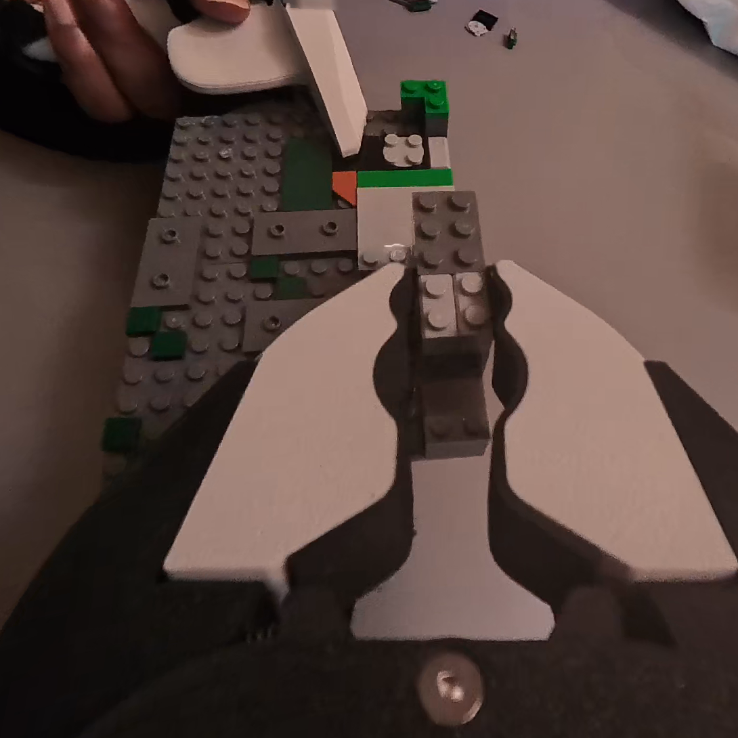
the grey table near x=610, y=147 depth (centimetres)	33.4
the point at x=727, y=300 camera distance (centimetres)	29.1
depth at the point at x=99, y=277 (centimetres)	25.6
